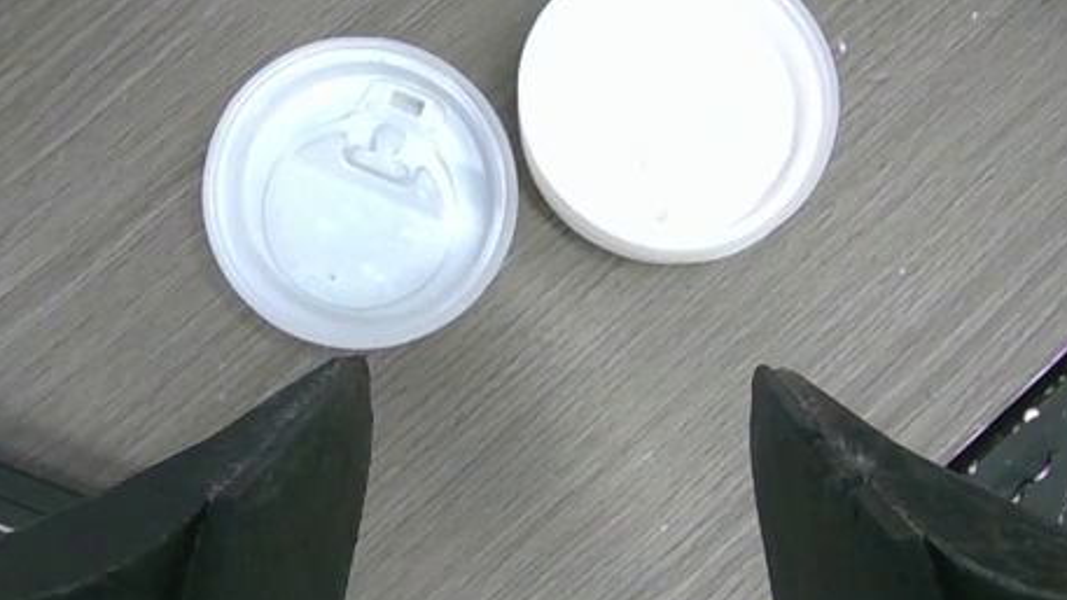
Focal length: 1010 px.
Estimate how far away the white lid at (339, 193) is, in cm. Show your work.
True size ≈ 9.2 cm
Edge pixels: (204, 193), (517, 193)
Apparent size = 517 − 204 = 313 px
Distance = focal length × true size ÷ apparent size = 1010 × 9.2 ÷ 313 = 29.7 cm
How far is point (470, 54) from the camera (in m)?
0.33
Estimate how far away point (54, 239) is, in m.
0.31
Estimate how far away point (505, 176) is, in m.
0.30
